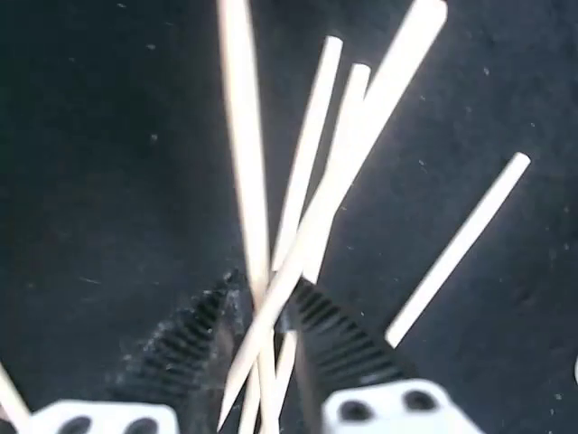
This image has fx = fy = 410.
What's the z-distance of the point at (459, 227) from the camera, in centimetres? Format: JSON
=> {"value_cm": 16.2}
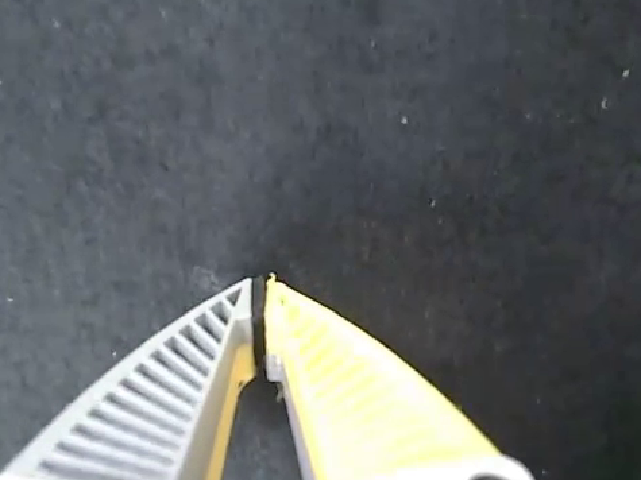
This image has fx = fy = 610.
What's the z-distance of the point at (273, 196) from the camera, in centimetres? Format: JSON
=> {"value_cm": 12.6}
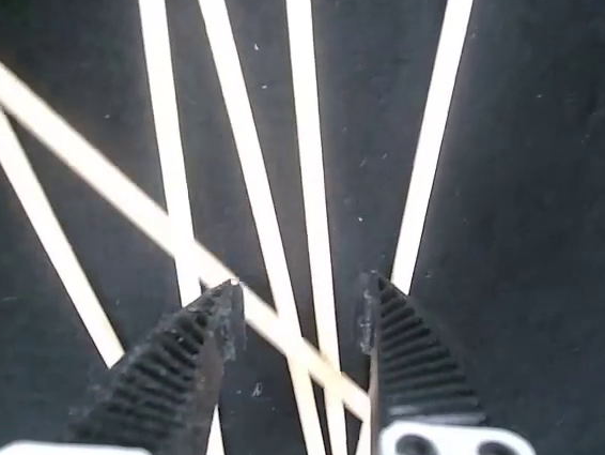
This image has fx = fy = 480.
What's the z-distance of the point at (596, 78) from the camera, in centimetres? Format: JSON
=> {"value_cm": 13.7}
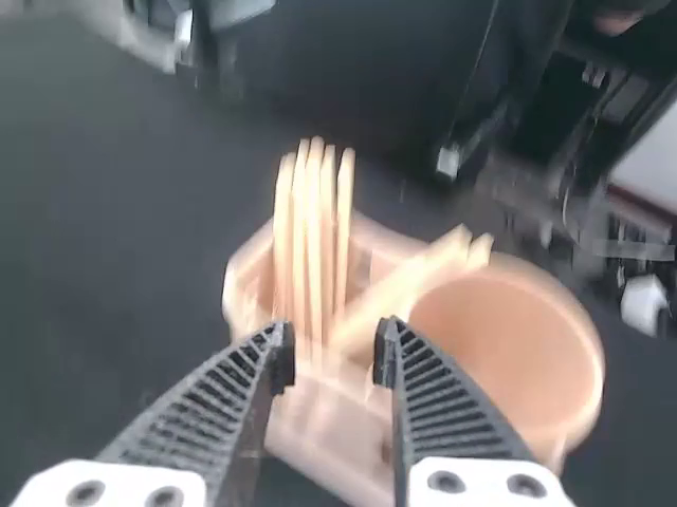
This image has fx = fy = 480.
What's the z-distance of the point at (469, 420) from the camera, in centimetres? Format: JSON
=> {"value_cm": 9.0}
